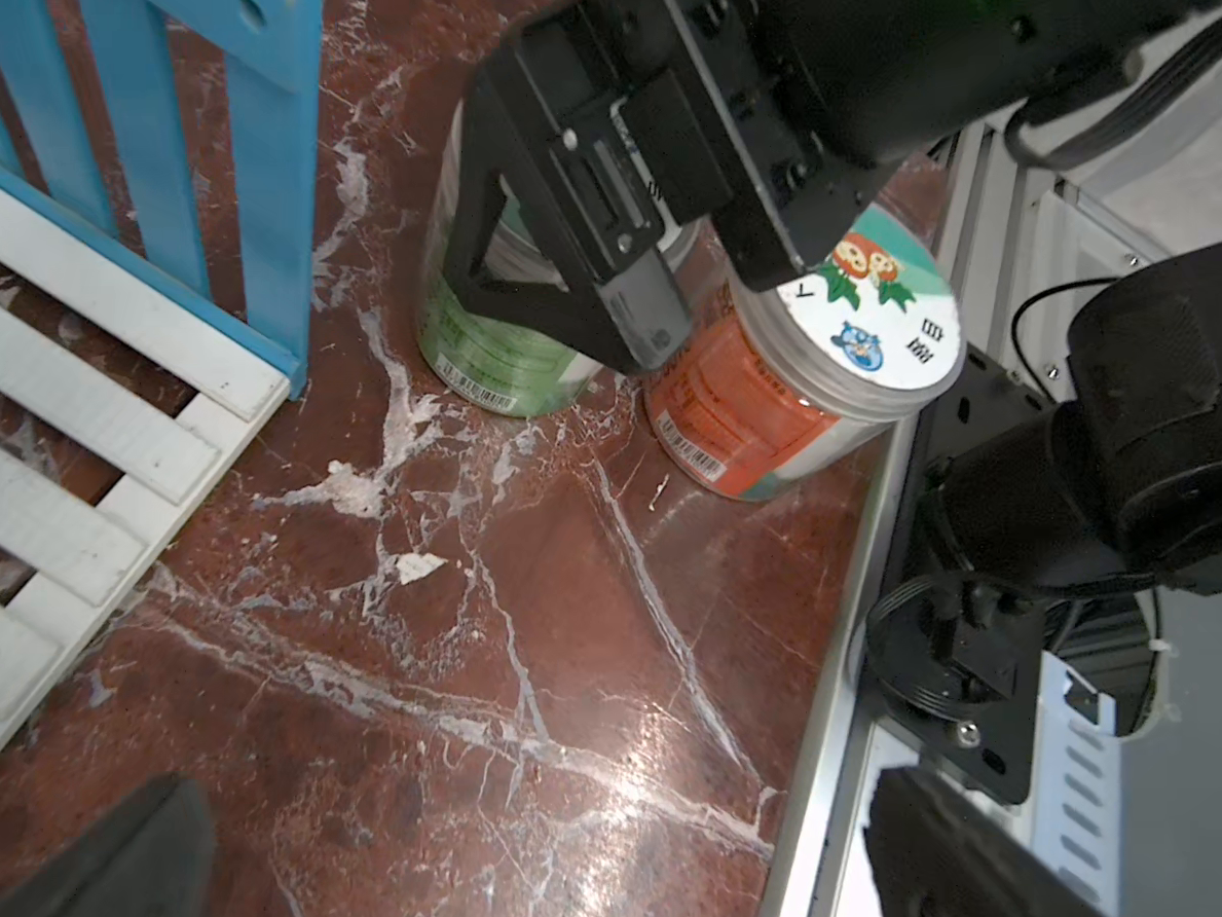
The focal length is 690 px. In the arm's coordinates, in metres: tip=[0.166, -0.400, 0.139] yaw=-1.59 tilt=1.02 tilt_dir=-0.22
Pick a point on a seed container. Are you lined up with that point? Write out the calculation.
Seed container: pixel (493, 346)
Spot straight below the gripper: (401, 824)
Offset right in the picture ≈ 0.013 m
Offset up in the picture ≈ 0.129 m
Picture right, in the arm's axes = (cos(yaw), sin(yaw)) = (cos(-1.59), sin(-1.59)) = (-0.019, -1.000)
Picture up, in the arm's axes = (-sin(yaw), cos(yaw)) = (1.000, -0.019)
Move = offset right * picture right + offset up * picture up = 0.013 * (-0.019, -1.000) + 0.129 * (1.000, -0.019) = (0.129, -0.015) m
New position = tip + move = (0.166, -0.400) + (0.129, -0.015) = (0.295, -0.415) m
Distance to move = sqrt(0.129^2 + (-0.015)^2) = 0.130 m
Lined up (within 0.02 m)? 0.130 >= 0.02, so no
